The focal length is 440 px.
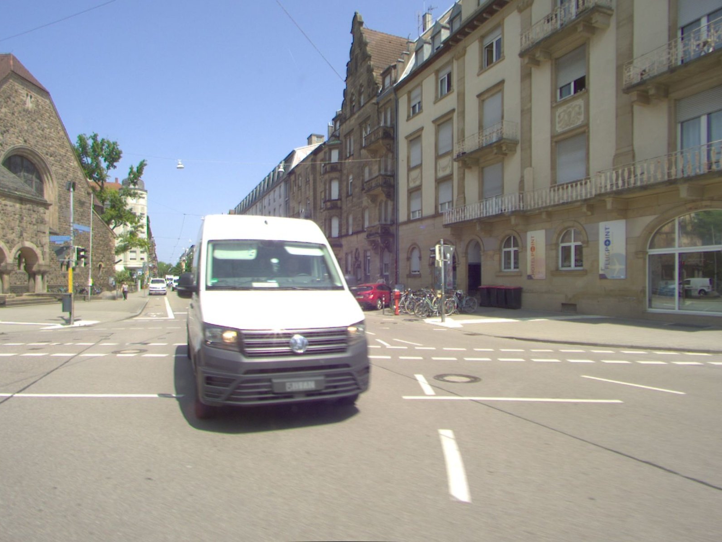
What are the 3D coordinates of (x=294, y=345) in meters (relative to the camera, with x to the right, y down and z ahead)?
(-0.69, 0.75, 4.57)

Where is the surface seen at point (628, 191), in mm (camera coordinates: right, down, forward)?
(9572, -2713, 16372)

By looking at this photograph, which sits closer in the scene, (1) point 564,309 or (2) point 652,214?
(2) point 652,214

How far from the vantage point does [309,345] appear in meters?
4.82

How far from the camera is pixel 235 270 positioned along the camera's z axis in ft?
21.8

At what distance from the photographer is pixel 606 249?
59.5 feet

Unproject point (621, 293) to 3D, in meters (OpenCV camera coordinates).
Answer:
(10.04, 0.86, 17.56)

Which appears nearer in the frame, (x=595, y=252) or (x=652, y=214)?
(x=652, y=214)

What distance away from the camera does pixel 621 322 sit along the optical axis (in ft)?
54.4

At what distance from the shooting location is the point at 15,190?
89.9ft

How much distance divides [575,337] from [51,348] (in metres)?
14.2

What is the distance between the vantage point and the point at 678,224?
16.0 m

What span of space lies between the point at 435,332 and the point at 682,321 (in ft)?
27.4

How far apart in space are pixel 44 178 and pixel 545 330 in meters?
44.9

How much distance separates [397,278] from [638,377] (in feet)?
84.8

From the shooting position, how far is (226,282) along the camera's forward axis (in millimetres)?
5455

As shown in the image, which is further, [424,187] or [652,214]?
[424,187]

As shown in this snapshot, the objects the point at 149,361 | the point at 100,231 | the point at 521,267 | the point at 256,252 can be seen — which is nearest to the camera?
the point at 256,252

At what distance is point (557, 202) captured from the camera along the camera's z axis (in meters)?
19.8

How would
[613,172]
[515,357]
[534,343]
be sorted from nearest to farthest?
[515,357] → [534,343] → [613,172]

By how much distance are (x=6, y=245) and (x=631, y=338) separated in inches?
1287

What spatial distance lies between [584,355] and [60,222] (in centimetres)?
4657

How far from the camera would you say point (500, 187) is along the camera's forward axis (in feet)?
78.9
